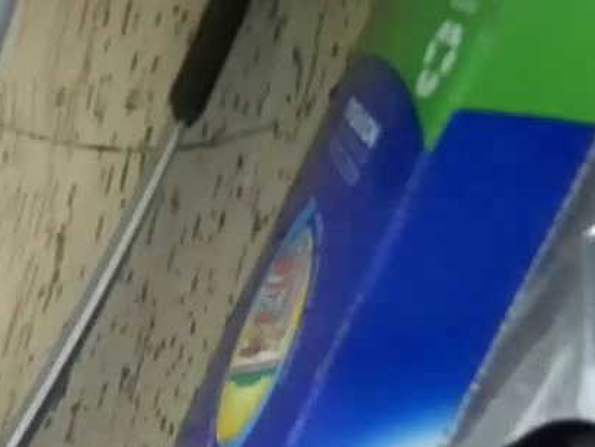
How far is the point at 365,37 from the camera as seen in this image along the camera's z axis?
0.201 metres

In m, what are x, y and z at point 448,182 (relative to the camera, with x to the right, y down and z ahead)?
(0.020, -0.005, 0.140)

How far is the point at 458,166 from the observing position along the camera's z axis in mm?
140

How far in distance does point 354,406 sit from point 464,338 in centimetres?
1.8

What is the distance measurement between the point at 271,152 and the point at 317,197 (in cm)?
3.7

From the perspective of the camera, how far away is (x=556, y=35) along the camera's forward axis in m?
0.135

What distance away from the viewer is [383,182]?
5.96 inches

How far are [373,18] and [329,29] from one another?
0.014 meters

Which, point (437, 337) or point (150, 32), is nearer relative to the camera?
point (437, 337)

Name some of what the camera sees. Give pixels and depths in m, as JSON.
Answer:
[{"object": "box", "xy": [517, 181], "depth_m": 0.140}]

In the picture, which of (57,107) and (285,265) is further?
(57,107)

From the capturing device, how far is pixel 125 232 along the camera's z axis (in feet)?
0.654

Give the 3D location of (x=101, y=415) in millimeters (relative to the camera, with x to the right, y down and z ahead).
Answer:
(-38, 39, 231)

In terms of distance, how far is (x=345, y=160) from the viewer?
0.175m

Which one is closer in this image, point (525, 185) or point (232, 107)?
point (525, 185)

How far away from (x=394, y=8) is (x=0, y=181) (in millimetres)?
83

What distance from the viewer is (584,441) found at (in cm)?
11.5

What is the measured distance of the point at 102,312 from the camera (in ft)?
0.736
